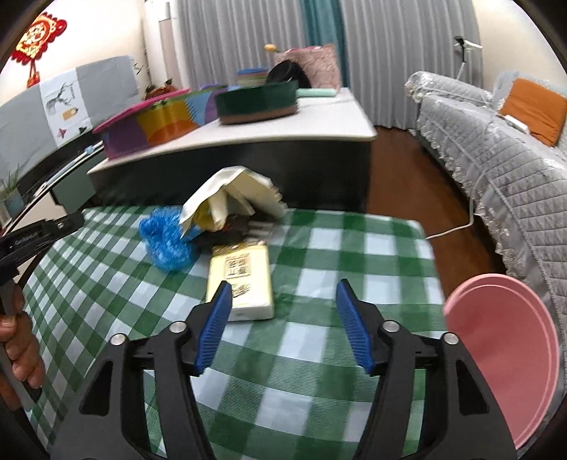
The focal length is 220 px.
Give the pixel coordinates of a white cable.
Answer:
(450,230)

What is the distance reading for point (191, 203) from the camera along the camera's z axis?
0.18 metres

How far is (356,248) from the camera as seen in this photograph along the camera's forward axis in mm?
216

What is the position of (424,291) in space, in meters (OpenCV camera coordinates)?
(0.128, 0.054, 0.162)

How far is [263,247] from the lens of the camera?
0.646 ft

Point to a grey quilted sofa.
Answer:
[496, 148]

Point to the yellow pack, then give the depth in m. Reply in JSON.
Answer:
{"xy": [241, 283], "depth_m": 0.166}

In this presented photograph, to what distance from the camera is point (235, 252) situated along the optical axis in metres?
0.19

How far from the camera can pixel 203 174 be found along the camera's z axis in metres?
0.28

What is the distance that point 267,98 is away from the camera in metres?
0.28

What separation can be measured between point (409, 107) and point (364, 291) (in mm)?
2092

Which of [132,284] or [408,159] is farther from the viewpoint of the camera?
[408,159]

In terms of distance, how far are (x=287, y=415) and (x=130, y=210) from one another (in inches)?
16.59

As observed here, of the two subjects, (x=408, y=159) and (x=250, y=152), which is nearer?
(x=250, y=152)

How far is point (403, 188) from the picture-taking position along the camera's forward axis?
2.940 feet

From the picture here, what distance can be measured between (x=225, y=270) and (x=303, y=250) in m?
0.08

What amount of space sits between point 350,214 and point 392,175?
0.94m

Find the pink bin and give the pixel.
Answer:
[503,354]

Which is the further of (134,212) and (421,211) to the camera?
(421,211)

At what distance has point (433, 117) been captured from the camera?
90.5 centimetres

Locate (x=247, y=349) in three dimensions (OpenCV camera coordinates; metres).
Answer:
(-0.028, 0.091, 0.149)
